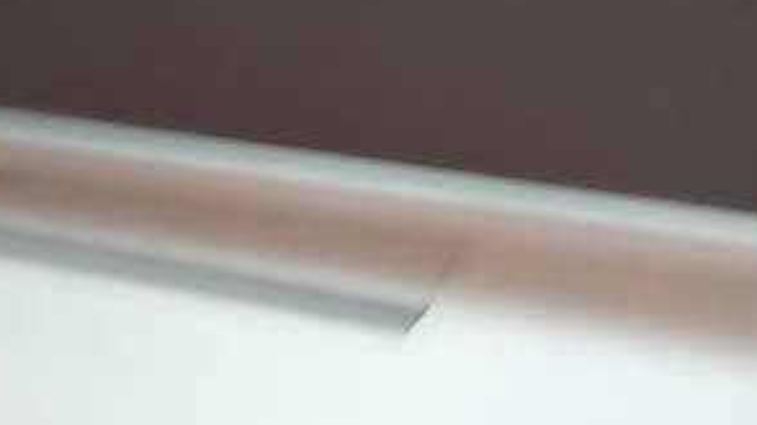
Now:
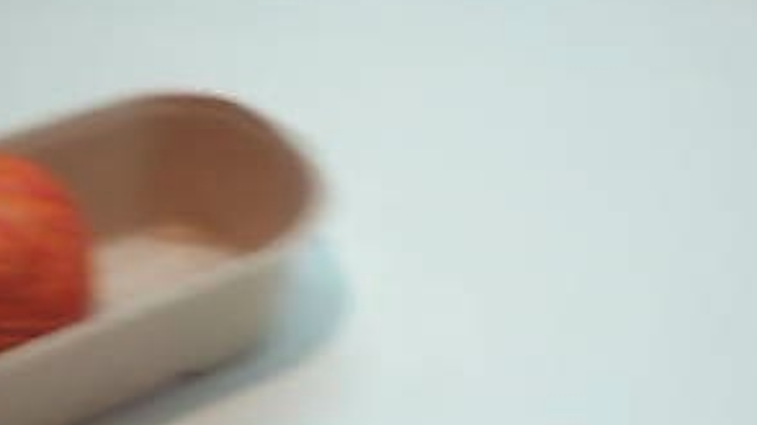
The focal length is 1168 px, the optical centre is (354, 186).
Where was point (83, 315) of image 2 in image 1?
out of view
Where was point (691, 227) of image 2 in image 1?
out of view
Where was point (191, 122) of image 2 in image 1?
out of view
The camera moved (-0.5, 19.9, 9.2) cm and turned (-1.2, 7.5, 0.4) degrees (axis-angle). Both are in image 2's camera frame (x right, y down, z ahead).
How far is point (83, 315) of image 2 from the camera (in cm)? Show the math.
Match in image 1: out of view, so can't triangulate
Estimated depth ≈ 33.8 cm
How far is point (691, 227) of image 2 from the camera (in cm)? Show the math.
Match in image 1: out of view, so can't triangulate
Estimated depth ≈ 41.2 cm
